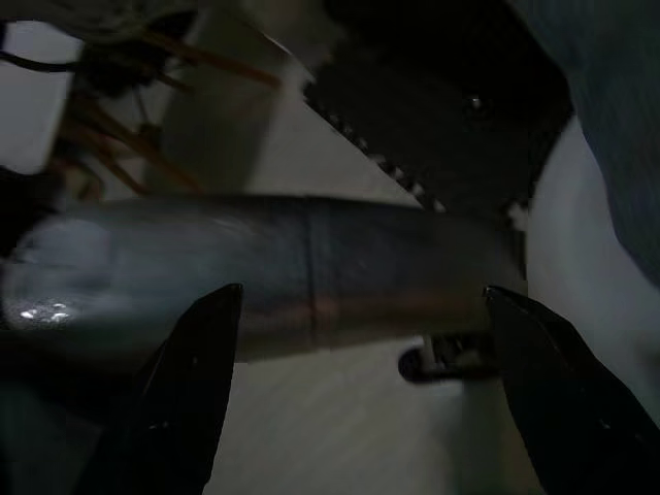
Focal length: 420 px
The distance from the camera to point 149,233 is 0.195 metres.
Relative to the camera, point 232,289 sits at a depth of 0.101 metres.
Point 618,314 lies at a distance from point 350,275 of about 0.131 metres.
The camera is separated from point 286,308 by 0.211 metres.
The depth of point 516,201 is 0.657 metres.
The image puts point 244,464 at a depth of 0.855 metres.
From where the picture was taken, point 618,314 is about 0.201 metres away.
